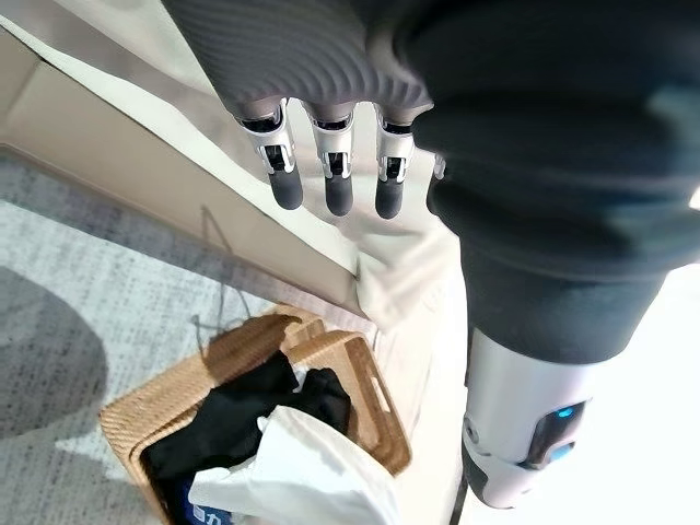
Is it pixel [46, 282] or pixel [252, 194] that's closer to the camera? Pixel [252, 194] is closer to the camera.
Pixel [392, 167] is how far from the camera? Somewhere near 6.4 inches.
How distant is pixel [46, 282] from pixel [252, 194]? I'd say 12.1 inches.
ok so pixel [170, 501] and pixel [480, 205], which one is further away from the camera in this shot Pixel [170, 501], it's more distant.
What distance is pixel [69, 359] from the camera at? It's about 18.5 inches away.
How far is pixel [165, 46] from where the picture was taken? Depth: 8.2 inches.
